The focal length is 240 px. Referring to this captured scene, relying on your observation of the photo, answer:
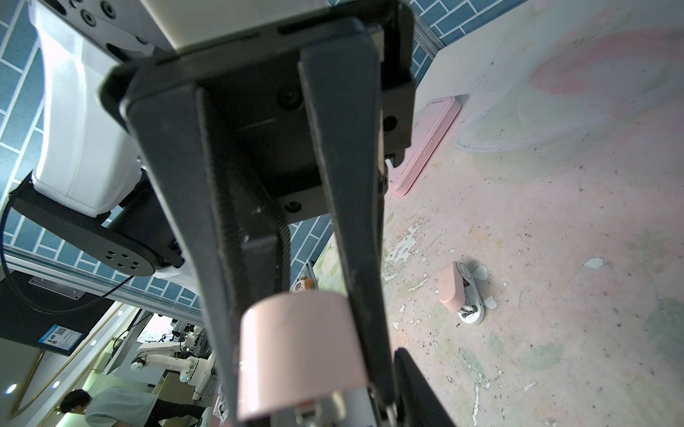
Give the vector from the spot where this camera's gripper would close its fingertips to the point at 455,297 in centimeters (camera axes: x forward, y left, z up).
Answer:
(15.4, -11.2, -2.1)

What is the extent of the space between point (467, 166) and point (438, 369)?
0.918 feet

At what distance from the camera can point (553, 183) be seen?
0.874 feet

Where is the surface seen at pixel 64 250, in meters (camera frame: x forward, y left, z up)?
(0.577, 0.680, -0.060)

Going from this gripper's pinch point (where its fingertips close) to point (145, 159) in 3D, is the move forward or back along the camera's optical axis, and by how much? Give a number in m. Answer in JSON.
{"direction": "back", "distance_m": 0.038}

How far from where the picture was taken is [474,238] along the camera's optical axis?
318mm

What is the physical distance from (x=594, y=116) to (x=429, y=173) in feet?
0.760

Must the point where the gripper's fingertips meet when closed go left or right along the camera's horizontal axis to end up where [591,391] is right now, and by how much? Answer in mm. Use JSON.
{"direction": "right", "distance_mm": 181}

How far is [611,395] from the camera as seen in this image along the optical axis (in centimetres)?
16.8

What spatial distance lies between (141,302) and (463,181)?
83.4 cm

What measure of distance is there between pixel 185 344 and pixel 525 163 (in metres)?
1.474

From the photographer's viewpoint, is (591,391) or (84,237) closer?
(591,391)

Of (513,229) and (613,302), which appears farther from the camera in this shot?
(513,229)

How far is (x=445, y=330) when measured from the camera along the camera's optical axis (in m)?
0.293

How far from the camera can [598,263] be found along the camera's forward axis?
20.5 centimetres

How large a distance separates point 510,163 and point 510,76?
179 millimetres

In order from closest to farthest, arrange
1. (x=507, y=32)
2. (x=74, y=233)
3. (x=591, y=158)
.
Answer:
(x=74, y=233), (x=591, y=158), (x=507, y=32)

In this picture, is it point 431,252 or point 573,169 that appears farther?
point 431,252

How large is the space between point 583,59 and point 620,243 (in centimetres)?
24.4

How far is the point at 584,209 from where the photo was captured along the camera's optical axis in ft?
0.759

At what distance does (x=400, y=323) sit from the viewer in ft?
1.170

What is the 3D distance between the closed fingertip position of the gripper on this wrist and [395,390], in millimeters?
48

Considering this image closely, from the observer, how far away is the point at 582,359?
7.38 inches

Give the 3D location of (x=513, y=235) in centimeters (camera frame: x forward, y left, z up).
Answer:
(27.7, -19.1, -1.3)

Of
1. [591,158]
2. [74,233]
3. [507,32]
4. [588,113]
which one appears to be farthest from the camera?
[507,32]

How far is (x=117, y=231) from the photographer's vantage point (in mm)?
233

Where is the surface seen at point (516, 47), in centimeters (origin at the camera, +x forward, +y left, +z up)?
(42.0, -29.4, 28.9)
